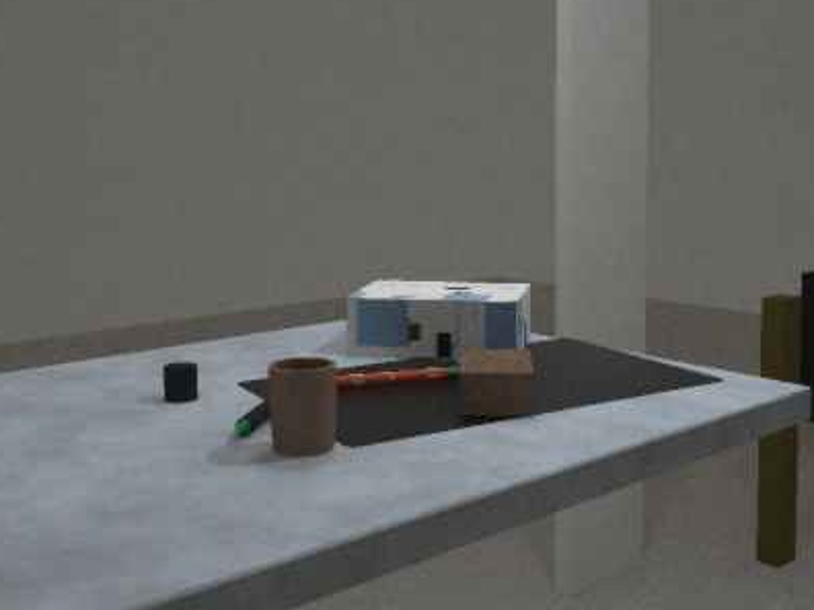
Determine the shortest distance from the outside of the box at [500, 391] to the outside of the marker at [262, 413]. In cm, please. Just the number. 14
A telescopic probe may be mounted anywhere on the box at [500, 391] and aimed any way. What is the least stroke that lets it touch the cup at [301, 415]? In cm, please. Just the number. 11
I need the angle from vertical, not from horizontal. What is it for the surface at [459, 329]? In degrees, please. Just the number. 0
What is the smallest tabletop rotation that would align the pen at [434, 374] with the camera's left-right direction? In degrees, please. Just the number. 16
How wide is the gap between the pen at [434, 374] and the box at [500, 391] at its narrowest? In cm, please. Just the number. 3
